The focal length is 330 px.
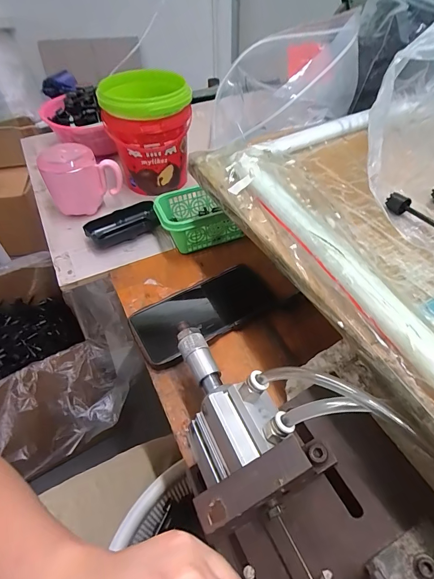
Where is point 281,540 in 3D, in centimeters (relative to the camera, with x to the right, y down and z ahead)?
(4.4, 17.1, 22.7)

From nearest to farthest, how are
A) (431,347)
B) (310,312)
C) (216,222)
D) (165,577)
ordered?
(165,577) → (431,347) → (310,312) → (216,222)

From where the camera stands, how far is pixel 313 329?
381 mm

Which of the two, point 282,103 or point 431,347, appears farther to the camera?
point 282,103

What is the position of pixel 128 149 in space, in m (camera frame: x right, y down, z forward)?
(-0.134, -0.212, 0.509)

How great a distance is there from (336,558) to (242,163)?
0.33 meters

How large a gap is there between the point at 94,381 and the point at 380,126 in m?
0.65

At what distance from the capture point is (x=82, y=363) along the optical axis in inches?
26.20

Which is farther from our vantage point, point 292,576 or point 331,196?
point 331,196

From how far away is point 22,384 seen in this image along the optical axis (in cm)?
63.8

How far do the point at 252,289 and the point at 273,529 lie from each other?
0.943 ft

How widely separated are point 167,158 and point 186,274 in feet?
0.68

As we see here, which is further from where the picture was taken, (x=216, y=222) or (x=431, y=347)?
(x=216, y=222)

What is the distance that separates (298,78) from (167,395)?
407mm

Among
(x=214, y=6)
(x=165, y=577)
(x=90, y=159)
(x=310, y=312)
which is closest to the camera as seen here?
(x=165, y=577)

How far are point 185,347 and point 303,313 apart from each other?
16.3cm

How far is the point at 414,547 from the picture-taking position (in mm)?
203

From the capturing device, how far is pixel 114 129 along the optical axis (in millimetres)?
506

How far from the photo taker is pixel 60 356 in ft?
2.18

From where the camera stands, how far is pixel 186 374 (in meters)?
0.35

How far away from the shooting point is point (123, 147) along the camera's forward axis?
1.698 ft

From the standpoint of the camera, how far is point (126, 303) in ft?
1.36

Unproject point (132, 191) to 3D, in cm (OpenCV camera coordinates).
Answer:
(-14.6, -17.0, 58.1)
